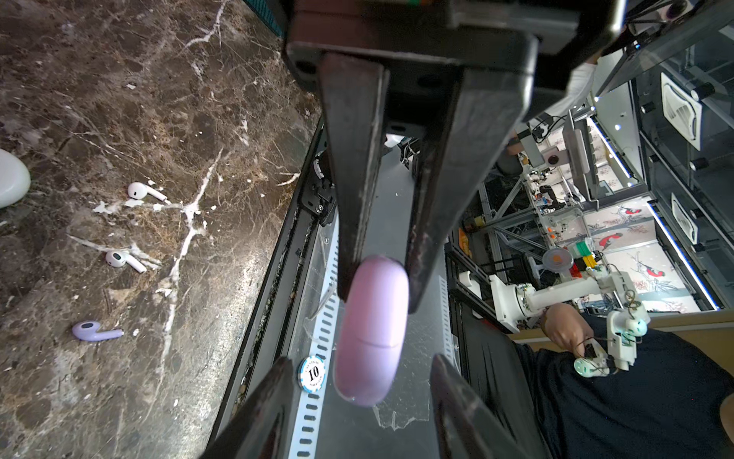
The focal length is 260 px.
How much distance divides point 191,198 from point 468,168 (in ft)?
1.094

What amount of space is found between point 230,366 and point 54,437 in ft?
0.411

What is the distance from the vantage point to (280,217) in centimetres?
39.6

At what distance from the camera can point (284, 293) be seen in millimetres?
362

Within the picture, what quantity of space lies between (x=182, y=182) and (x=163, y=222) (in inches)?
2.07

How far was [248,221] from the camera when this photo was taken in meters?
0.356

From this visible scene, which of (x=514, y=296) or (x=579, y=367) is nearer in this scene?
(x=579, y=367)

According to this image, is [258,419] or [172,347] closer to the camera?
[258,419]

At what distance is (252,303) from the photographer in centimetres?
32.4

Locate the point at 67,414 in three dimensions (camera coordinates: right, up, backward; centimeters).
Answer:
(-22.4, -13.7, -19.7)

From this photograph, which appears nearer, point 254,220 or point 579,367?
point 254,220

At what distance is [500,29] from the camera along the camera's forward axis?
0.239 ft

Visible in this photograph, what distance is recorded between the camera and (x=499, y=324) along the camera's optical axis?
0.944m

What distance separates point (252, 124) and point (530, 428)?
113.3 cm

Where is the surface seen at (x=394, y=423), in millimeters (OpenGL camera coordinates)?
(56, -310, -425)

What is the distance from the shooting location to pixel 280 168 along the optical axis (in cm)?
42.6

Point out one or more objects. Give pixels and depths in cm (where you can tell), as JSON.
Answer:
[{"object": "white case", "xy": [9, 178]}, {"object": "lilac earbud", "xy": [93, 330], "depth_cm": 21.2}]

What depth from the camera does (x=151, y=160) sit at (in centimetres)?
29.4
